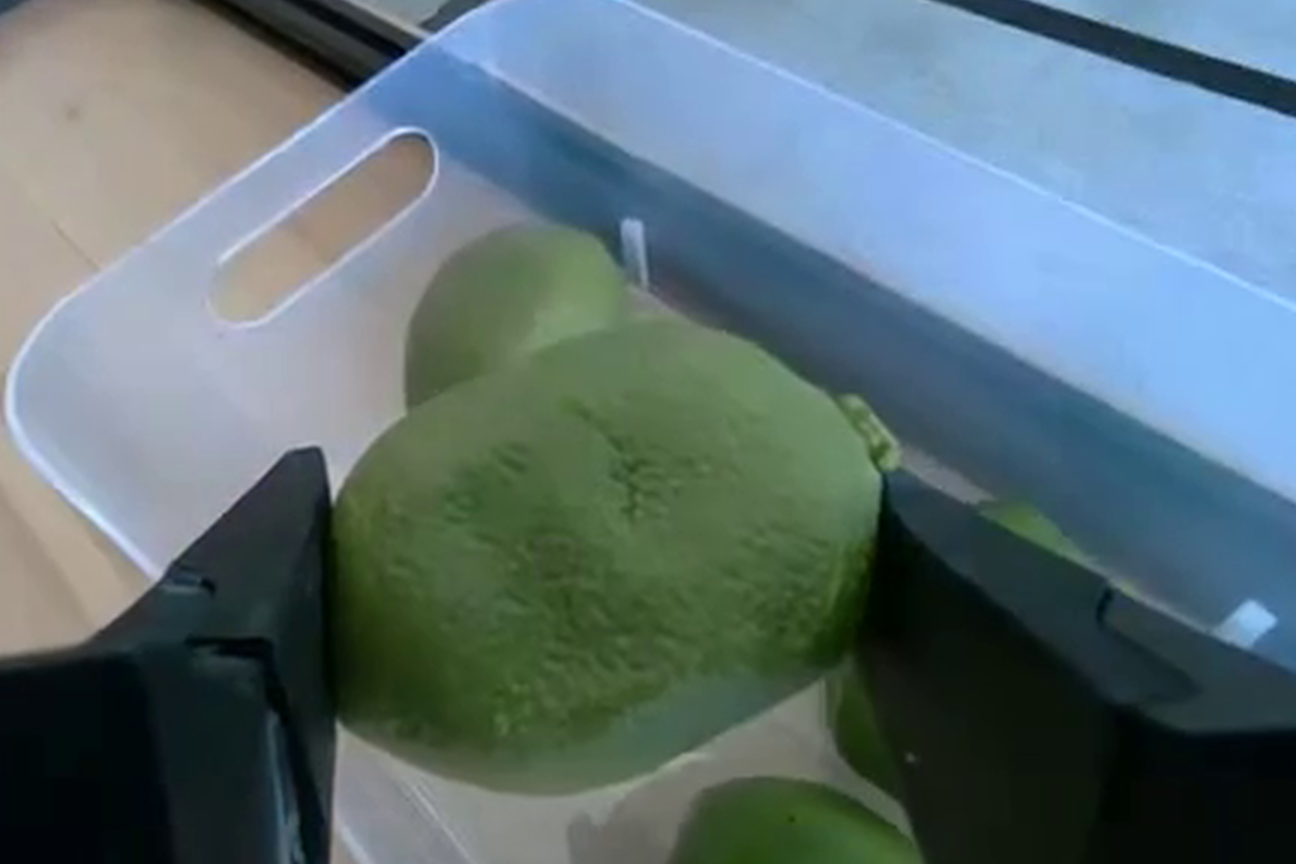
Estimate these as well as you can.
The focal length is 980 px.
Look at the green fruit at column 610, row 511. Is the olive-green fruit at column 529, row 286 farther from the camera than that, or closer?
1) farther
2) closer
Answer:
1)
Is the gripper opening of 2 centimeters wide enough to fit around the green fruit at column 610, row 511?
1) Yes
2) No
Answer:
2)
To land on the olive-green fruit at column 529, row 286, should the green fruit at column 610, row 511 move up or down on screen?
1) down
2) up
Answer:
2)
